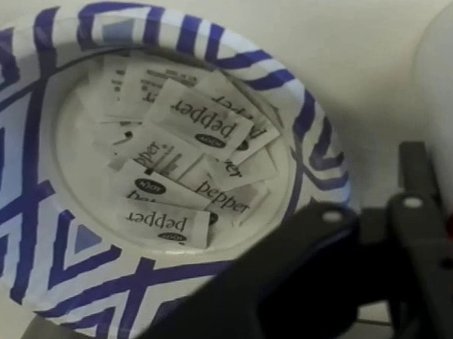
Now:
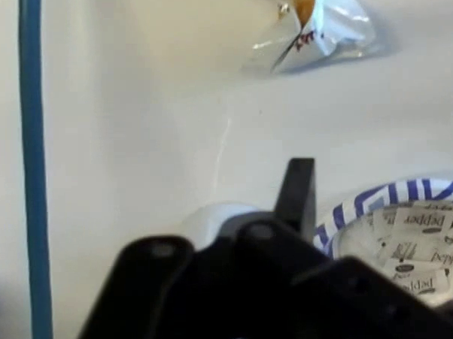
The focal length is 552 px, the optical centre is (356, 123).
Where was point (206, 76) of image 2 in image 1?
out of view
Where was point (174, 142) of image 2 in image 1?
out of view
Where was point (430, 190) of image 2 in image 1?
[212, 36]
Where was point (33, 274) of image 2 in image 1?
out of view
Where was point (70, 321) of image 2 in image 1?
out of view
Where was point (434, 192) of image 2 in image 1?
[218, 43]
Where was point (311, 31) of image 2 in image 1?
out of view
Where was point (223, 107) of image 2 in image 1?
out of view
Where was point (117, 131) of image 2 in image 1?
out of view
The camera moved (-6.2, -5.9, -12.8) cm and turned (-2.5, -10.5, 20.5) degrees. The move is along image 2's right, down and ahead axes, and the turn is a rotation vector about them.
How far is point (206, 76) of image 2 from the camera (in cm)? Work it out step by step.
Same point in image 1: out of view, so can't triangulate
Estimated depth ≈ 30.0 cm
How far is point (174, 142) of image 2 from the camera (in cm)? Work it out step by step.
Same point in image 1: out of view, so can't triangulate
Estimated depth ≈ 31.9 cm
